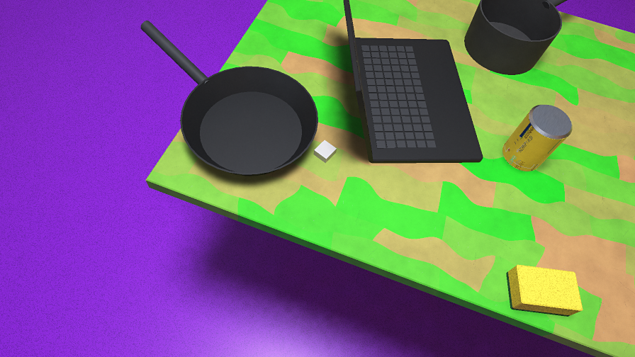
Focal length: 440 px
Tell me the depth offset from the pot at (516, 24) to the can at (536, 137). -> -27.1 centimetres.
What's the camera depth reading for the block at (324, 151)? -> 79.0 centimetres.
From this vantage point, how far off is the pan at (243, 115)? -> 82.8 centimetres.
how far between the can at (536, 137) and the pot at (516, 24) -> 40.3 centimetres.
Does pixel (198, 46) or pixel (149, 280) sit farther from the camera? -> Pixel (198, 46).
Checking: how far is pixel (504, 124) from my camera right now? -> 87.5 centimetres.
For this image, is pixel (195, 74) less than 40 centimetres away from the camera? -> No.
